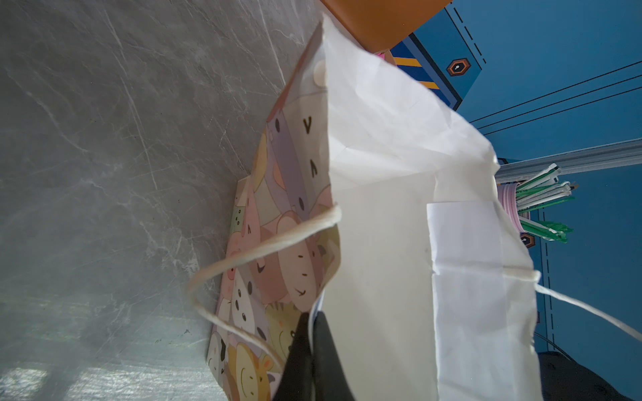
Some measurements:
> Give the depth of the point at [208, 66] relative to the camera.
approximately 30.0 cm
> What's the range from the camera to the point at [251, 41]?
approximately 34.1 cm
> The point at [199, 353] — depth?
approximately 25.8 cm
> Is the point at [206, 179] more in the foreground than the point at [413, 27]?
yes
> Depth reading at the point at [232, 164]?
approximately 30.3 cm
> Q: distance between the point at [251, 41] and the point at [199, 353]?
approximately 39.8 cm
